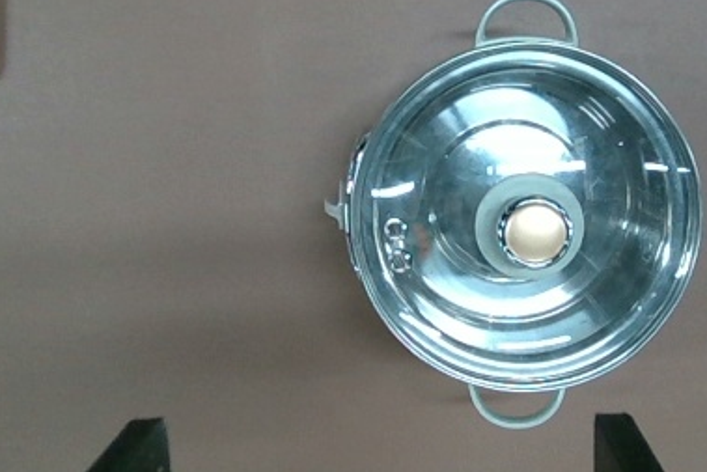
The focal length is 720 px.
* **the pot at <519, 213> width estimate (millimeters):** 246
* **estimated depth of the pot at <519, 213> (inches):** 17.7
